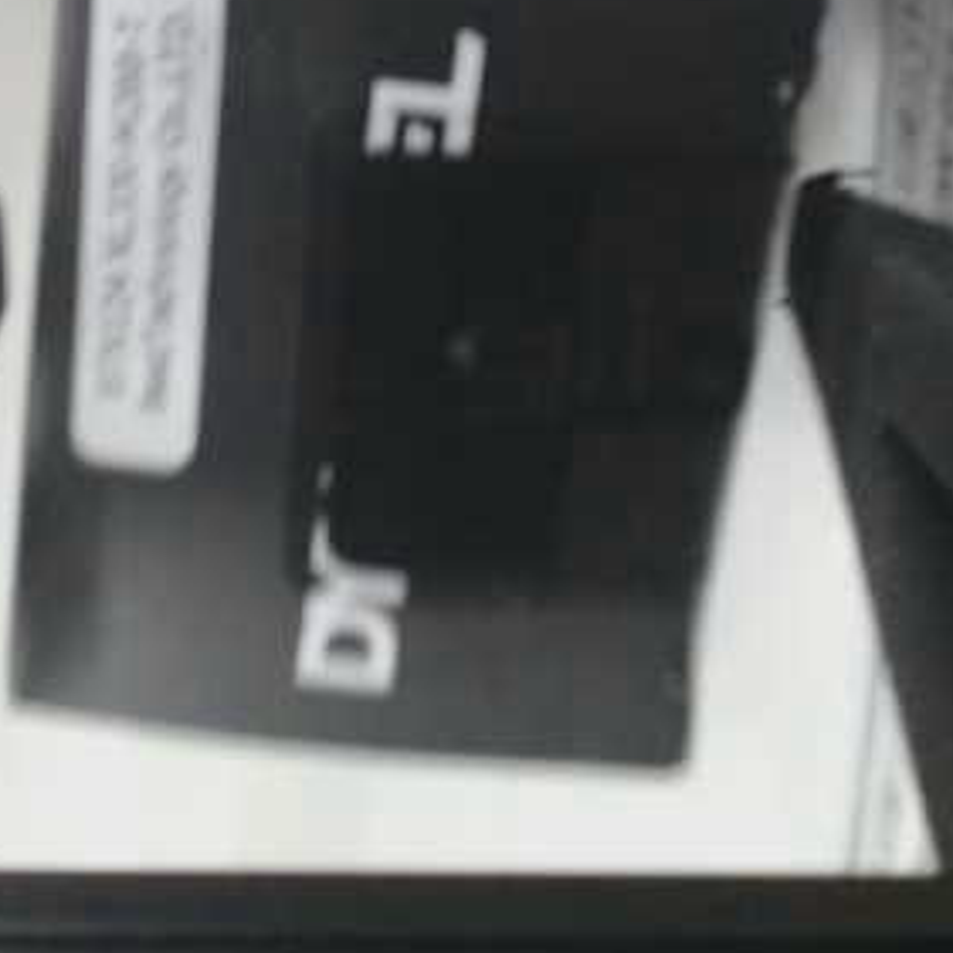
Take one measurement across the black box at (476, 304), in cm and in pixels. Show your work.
Physical size ≈ 4.6 cm
Edges: (43, 232), (755, 351)
Size in the image = √((755 − 43)² + (351 − 232)²) = 722 px
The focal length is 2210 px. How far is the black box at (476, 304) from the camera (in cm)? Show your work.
Depth = focal length × physical size / size in the image = 2210 × 4.6 / 722 = 14.1 cm
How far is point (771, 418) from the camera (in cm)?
20.2
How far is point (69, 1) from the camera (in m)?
0.13
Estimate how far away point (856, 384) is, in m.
0.14
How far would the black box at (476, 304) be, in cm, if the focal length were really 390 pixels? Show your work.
Depth = focal length × physical size / size in the image = 390 × 4.6 / 722 = 2.5 cm
